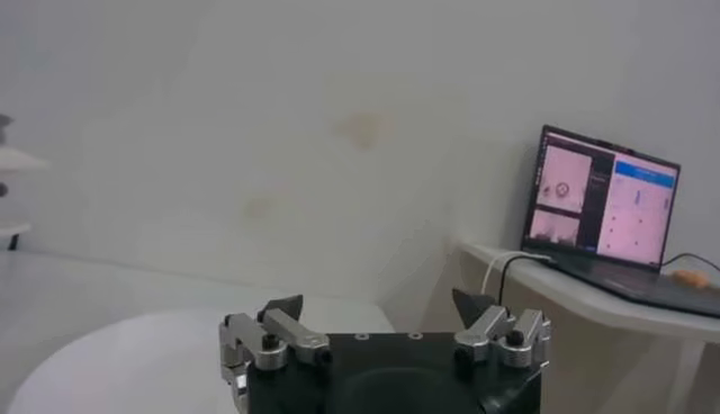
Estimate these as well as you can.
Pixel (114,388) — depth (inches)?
Approximately 13.1 in.
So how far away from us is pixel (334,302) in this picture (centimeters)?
Roughly 69.5 cm from the viewpoint.
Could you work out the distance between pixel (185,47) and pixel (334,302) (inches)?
Straight line: 20.1 in.
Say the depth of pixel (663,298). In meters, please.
Approximately 0.519 m.
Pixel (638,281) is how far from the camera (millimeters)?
That's 616 mm.
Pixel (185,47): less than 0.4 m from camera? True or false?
False.
